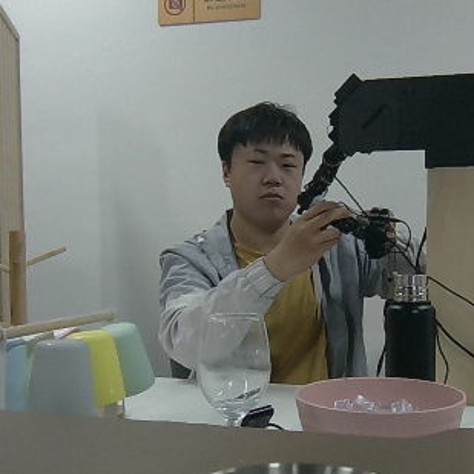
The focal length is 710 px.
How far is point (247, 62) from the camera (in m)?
2.586
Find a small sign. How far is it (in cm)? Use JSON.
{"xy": [215, 0], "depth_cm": 259.7}
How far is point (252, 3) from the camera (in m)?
2.568
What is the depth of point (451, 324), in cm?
118.1
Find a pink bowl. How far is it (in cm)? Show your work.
Position in the image: (321, 411)
Endpoints: (298, 407), (464, 407)
Size in the image = 464 - 298 = 166 px
Actual size ≈ 17.9 cm
Distance = focal length * actual size / size in the image = 710 * 17.9 / 166 = 76.6 cm
